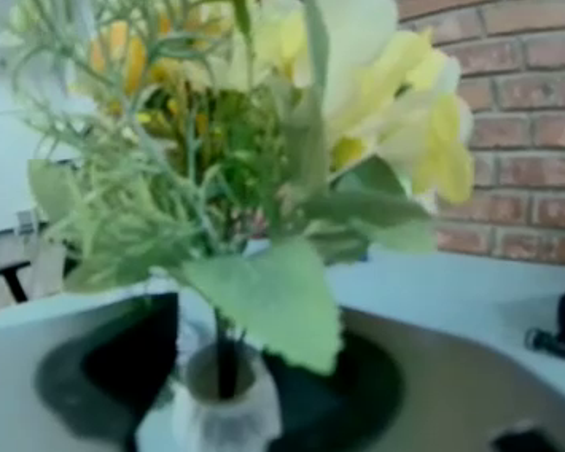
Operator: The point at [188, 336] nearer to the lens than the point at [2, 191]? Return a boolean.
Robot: True
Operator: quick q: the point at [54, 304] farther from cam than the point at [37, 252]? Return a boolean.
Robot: False
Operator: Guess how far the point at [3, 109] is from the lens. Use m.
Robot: About 1.73 m from the camera.
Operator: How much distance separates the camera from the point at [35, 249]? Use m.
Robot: 1.96 m.
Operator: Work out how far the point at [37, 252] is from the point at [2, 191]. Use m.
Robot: Around 1.58 m.
